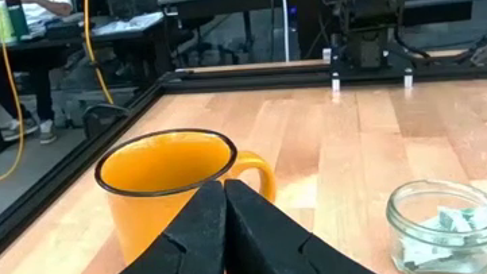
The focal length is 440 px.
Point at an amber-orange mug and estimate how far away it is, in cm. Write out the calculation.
Location: (153, 172)
Opposite edges: (111, 210), (247, 151)
Span in the image = sqrt((247 - 111)^2 + (210 - 151)^2) = 148 px
Real span: about 12.1 cm
Distance = focal length * real span / span in the image = 440 * 12.1 / 148 = 36.0 cm
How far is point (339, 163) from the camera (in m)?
0.499
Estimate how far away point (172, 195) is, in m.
0.301
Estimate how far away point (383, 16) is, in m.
0.663
